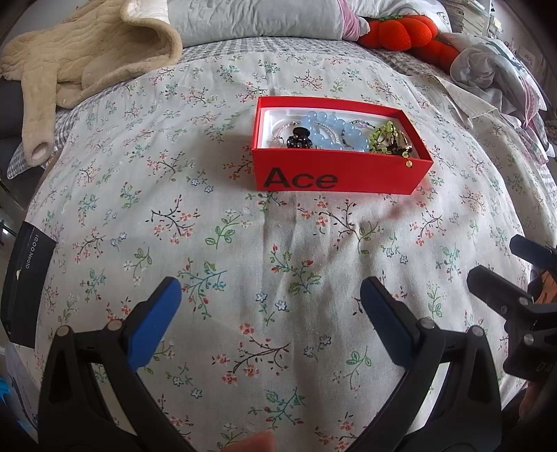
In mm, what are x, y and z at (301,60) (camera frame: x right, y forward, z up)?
(67, 346, 323)

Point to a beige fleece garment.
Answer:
(87, 59)

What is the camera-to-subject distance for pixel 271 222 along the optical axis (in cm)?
19.9

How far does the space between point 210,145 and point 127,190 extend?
0.401 feet

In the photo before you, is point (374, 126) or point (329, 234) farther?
point (374, 126)

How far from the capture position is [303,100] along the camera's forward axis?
0.211 metres

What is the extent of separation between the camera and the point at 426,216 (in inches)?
7.29

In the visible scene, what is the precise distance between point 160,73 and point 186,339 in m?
0.480

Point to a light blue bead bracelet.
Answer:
(327, 134)

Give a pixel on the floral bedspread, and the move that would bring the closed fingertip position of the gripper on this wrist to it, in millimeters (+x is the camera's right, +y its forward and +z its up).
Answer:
[243,250], offset (-22, 57, 7)

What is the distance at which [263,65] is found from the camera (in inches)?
13.62

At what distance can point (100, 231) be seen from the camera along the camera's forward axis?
0.634 ft

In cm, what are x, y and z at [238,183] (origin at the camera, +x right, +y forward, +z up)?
(-3.3, 22.6, 3.8)

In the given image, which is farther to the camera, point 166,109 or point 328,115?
point 166,109

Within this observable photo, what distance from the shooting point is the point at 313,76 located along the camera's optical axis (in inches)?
13.55

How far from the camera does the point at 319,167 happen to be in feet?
0.598

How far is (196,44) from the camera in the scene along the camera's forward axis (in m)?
0.500

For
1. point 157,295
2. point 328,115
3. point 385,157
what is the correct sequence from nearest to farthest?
point 157,295
point 385,157
point 328,115

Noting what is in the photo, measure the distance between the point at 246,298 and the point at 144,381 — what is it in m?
0.123

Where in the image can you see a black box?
[24, 284]

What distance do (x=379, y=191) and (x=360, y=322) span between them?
13.6 centimetres
